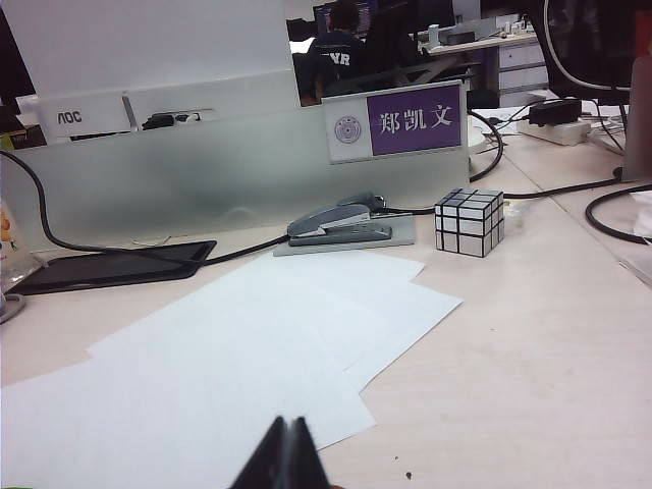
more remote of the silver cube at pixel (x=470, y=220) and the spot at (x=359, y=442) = silver cube at pixel (x=470, y=220)
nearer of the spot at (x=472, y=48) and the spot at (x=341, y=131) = spot at (x=341, y=131)
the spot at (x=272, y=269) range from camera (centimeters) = 57
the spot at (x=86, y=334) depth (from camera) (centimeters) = 49
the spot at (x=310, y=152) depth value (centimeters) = 66
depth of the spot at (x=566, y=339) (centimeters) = 37
